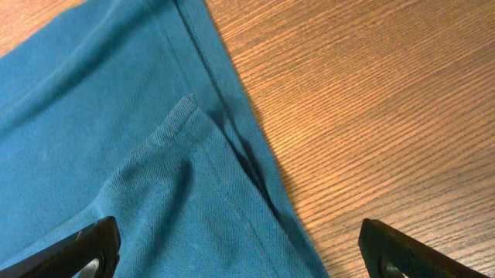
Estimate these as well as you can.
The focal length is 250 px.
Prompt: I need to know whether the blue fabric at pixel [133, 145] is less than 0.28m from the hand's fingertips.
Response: yes

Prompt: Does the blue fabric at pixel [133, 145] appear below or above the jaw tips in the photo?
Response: above

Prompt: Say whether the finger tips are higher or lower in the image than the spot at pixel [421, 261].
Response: higher

